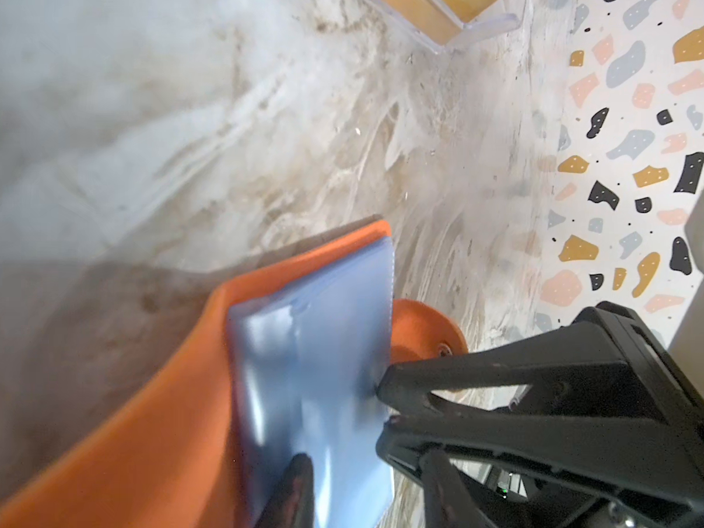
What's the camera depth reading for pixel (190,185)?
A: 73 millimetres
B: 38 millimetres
A
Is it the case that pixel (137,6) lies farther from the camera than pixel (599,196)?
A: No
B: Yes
A
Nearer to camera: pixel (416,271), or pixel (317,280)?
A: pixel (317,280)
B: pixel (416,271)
A
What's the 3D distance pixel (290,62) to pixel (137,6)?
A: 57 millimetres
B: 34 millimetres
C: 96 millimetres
B
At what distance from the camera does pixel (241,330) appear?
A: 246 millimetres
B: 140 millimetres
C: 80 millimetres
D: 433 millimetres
C
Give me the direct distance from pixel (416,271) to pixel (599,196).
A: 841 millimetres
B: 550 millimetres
B
